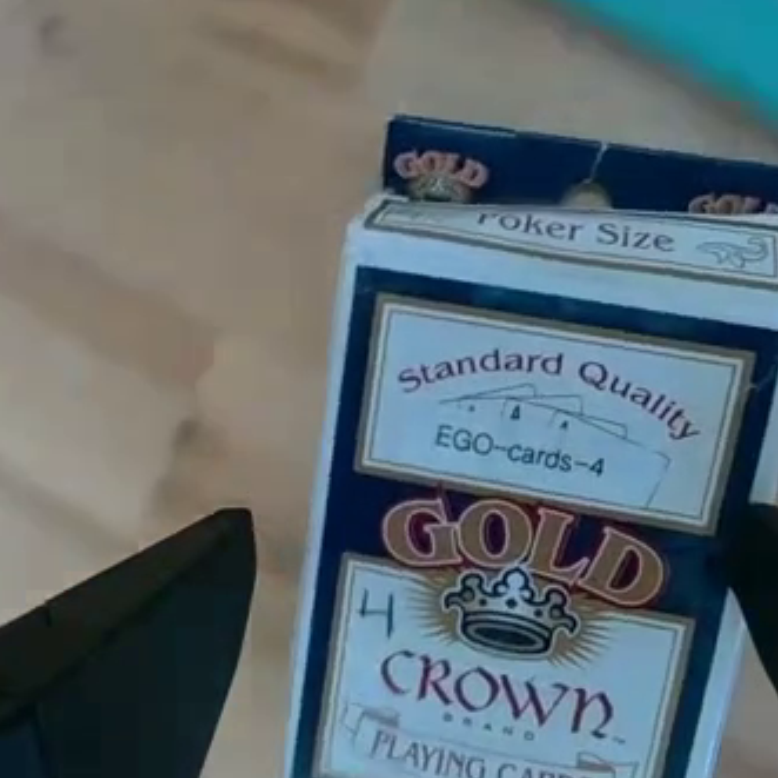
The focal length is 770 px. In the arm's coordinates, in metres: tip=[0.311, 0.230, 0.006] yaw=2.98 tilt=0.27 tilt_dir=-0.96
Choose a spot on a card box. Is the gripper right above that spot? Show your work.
Card box: at (546, 574)
Spot straight below the gripper: (512, 543)
Offset right in the image ≈ 0.005 m
Offset up in the image ≈ -0.002 m
Image right, in the arm's axes = (cos(yaw), sin(yaw)) = (cos(2.98), sin(2.98)) = (-0.987, 0.161)
Image up, in the arm's axes = (-sin(yaw), cos(yaw)) = (-0.161, -0.987)
Move = offset right × image right + offset up × image up = 0.005 × (-0.987, 0.161) + (-0.002) × (-0.161, -0.987) = (-0.005, 0.003) m
Target = tip + move = (0.311, 0.230) + (-0.005, 0.003) = (0.306, 0.233) m
Distance to move = √((-0.005)² + 0.003²) = 0.006 m
Lined up (within 0.02 m)? 0.006 < 0.02, so yes
